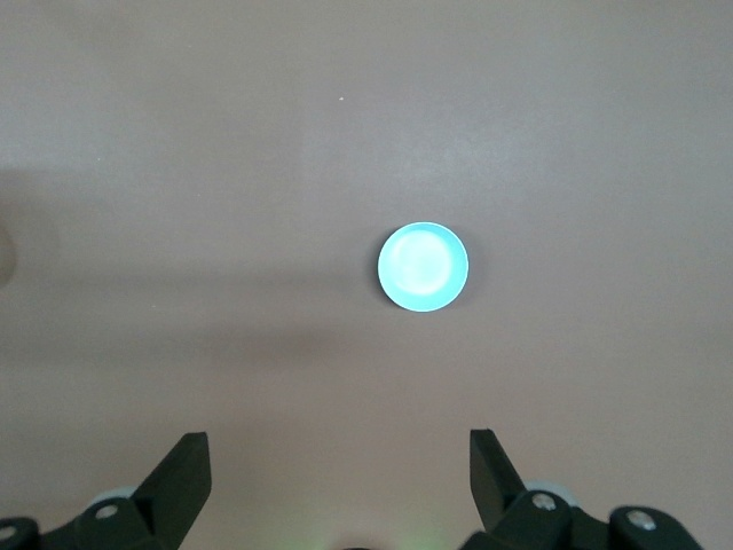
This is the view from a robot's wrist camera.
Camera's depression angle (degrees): 81 deg
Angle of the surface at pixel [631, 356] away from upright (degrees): 90 deg
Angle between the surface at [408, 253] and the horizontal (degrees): 3 deg
